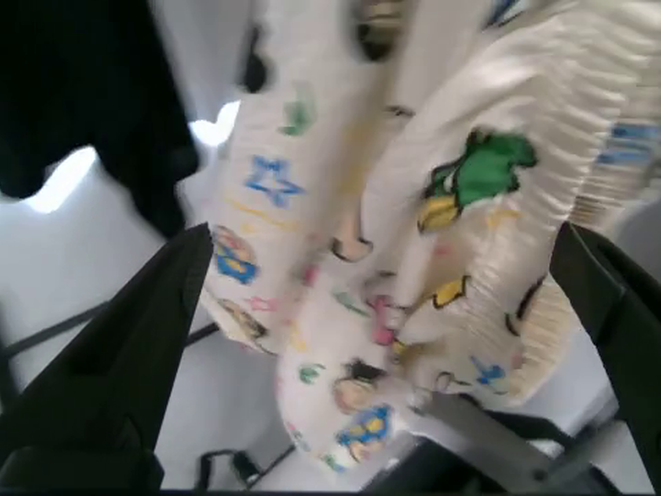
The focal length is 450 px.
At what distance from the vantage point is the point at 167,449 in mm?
734

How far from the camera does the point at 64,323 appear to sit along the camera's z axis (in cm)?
80.5

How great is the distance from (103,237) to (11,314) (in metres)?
0.208

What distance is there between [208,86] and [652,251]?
1.124 m

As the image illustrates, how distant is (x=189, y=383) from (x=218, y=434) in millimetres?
103

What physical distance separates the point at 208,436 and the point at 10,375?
13.03 inches

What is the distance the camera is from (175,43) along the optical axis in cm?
93.7

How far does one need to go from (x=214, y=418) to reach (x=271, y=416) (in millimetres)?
98

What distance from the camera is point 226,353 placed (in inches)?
32.60

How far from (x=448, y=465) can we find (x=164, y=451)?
1.508 feet

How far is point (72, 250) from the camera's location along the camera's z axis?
0.887 m

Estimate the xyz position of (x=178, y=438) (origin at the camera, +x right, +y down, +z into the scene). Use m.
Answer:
(-0.252, 0.317, 0.741)

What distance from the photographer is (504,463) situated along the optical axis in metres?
0.542

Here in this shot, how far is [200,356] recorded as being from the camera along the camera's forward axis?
2.677ft

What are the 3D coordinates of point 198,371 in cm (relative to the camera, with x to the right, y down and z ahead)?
(-23.5, 22.1, 80.1)

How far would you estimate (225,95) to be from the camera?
1.014 m

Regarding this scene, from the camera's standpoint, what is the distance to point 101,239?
90.8cm

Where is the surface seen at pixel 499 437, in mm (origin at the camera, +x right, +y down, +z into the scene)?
(219, 246, 566)
